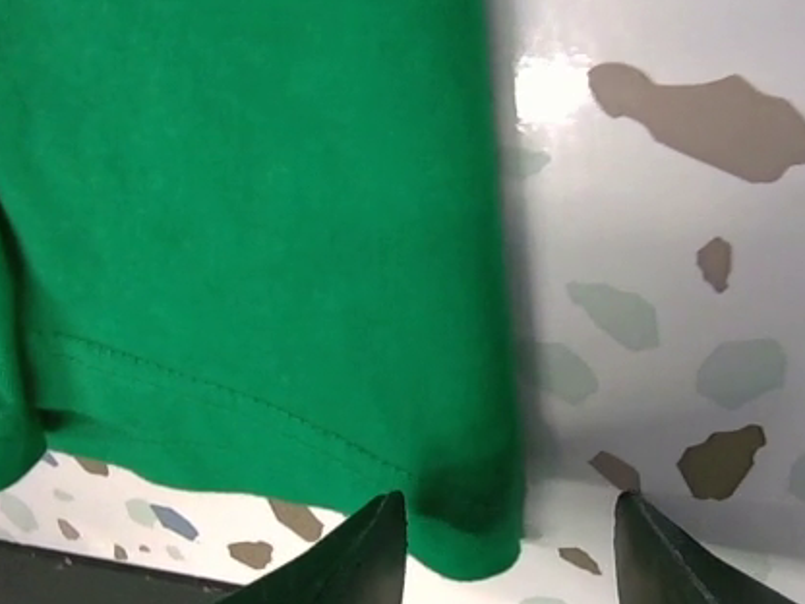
* **fingers to the t-shirt near <209, 188> forward along the approach axis (centimetres):** 3.5
* **lateral correction for the t-shirt near <209, 188>:** left
